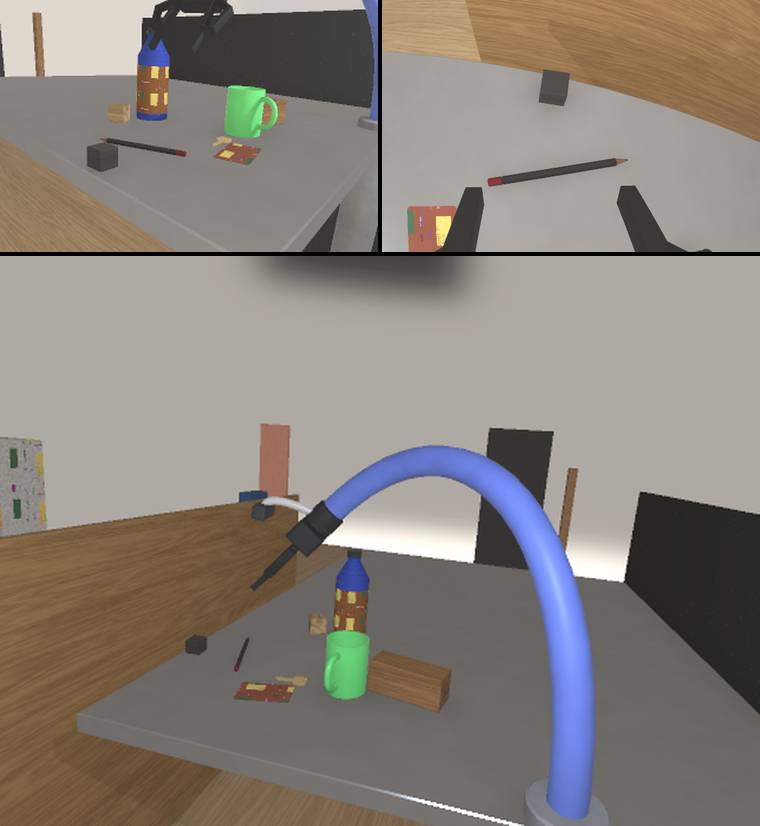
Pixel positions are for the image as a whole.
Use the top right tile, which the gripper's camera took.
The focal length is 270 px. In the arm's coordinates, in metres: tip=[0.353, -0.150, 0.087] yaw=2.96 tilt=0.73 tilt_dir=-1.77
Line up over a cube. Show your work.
Cube: pixel (554, 87)
Where the gripper would land, going straight down: (536, 204)
Gap right in the image ≈ 0.018 m
Gap up in the image ≈ 0.112 m
Image right, in the arm's axes = (cos(yaw), sin(yaw)) = (cos(2.96), sin(2.96)) = (-0.984, 0.181)
Image up, in the arm's axes = (-sin(yaw), cos(yaw)) = (-0.181, -0.984)
Move = gap right × image right + gap up × image up = 0.018 × (-0.984, 0.181) + 0.112 × (-0.181, -0.984) = (-0.038, -0.107) m
New position = tip + move = (0.353, -0.150) + (-0.038, -0.107) = (0.315, -0.257) m
Length of the move = √((-0.038)² + (-0.107)²) = 0.114 m
Lined up before moving (within 0.02 m)? 0.114 ≥ 0.02, so no
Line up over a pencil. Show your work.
Pencil: pixel (554, 171)
Where the gripper would land, going straight down: (536, 204)
Gap right in the image ≈ 0.018 m
Gap up in the image ≈ 0.032 m
Image right, in the arm's axes = (cos(yaw), sin(yaw)) = (cos(2.96), sin(2.96)) = (-0.984, 0.181)
Image up, in the arm's axes = (-sin(yaw), cos(yaw)) = (-0.181, -0.984)
Move = gap right × image right + gap up × image up = 0.018 × (-0.984, 0.181) + 0.032 × (-0.181, -0.984) = (-0.024, -0.028) m
New position = tip + move = (0.353, -0.150) + (-0.024, -0.028) = (0.329, -0.178) m
Length of the move = √((-0.024)² + (-0.028)²) = 0.037 m
Lined up before moving (within 0.02 m)? 0.037 ≥ 0.02, so no
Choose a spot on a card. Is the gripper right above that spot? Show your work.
Card: pixel (428, 229)
Where the gripper would land, going straight down: (536, 204)
Gap right in the image ≈ -0.109 m
Gap up in the image ≈ -0.026 m
Image right, in the arm's axes = (cos(yaw), sin(yaw)) = (cos(2.96), sin(2.96)) = (-0.984, 0.181)
Image up, in the arm's axes = (-sin(yaw), cos(yaw)) = (-0.181, -0.984)
Move = gap right × image right + gap up × image up = -0.109 × (-0.984, 0.181) + (-0.026) × (-0.181, -0.984) = (0.112, 0.006) m
New position = tip + move = (0.353, -0.150) + (0.112, 0.006) = (0.465, -0.144) m
Length of the move = √(0.112² + 0.006²) = 0.112 m
Lined up (within 0.02 m)? 0.112 ≥ 0.02, so no
